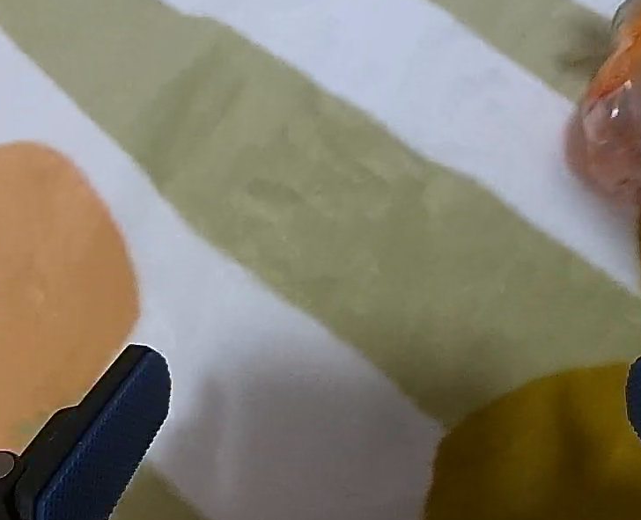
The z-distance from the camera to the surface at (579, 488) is 15 centimetres.
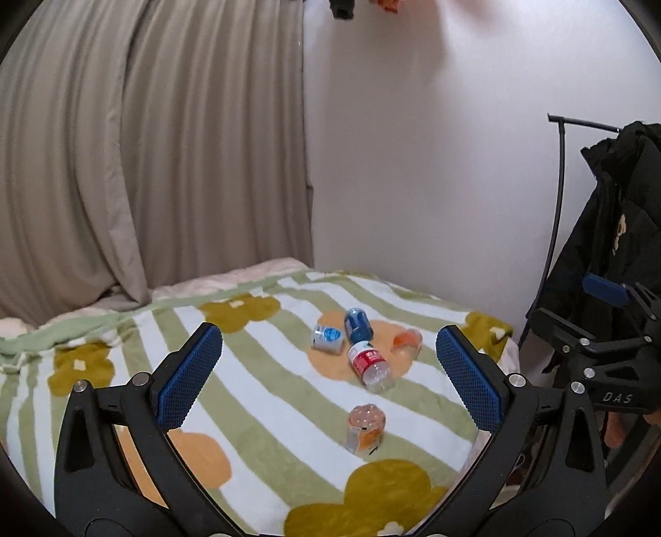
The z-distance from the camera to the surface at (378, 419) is 34 centimetres.
